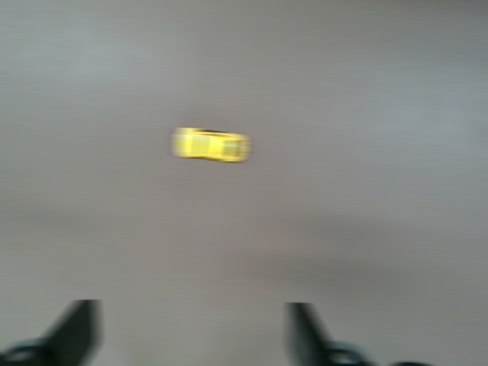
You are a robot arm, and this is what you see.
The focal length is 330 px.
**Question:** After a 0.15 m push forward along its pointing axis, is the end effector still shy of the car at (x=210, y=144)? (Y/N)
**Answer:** Y

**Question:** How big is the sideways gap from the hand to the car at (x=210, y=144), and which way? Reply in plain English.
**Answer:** The lateral offset of the car at (x=210, y=144) from the gripper fingertips is 0.004 m to the right.

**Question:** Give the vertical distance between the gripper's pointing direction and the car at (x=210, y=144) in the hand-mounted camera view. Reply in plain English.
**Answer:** In gripper coordinates, the vertical delta from the gripper's pointing axis to the car at (x=210, y=144) is 0.089 m up.

